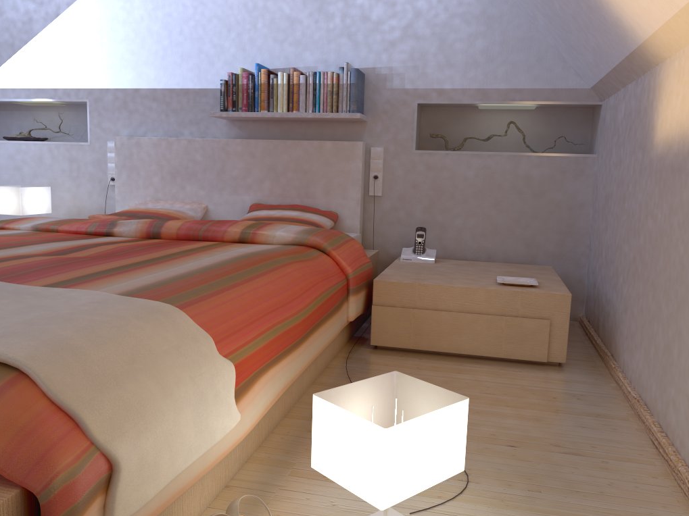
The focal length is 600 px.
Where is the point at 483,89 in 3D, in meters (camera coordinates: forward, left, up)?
(3.42, -0.79, 0.96)

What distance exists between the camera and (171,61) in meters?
3.83

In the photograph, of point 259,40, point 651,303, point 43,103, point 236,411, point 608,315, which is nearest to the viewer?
point 236,411

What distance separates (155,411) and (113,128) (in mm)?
3351

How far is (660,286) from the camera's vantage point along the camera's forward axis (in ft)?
6.54

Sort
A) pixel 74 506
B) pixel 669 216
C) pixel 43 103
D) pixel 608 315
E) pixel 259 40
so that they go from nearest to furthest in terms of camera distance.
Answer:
pixel 74 506 < pixel 669 216 < pixel 608 315 < pixel 259 40 < pixel 43 103

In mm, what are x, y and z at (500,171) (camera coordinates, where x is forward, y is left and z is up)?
(3453, -896, 500)

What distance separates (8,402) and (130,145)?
10.6 ft

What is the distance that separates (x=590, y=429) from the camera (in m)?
1.97

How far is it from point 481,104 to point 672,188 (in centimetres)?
179

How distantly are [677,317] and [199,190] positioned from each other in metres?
2.83

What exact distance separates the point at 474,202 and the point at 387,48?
1.04 meters

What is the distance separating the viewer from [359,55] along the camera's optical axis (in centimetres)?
355

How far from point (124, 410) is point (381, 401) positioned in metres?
0.65

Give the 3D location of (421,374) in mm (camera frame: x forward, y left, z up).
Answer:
(2457, -316, -478)

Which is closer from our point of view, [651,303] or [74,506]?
[74,506]

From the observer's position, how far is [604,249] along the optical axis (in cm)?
295

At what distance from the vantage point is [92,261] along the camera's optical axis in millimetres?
1952

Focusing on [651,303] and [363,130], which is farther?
[363,130]

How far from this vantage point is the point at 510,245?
349cm

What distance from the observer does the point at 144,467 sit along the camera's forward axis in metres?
1.02

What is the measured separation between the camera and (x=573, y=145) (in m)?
3.62

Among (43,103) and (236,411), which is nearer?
(236,411)
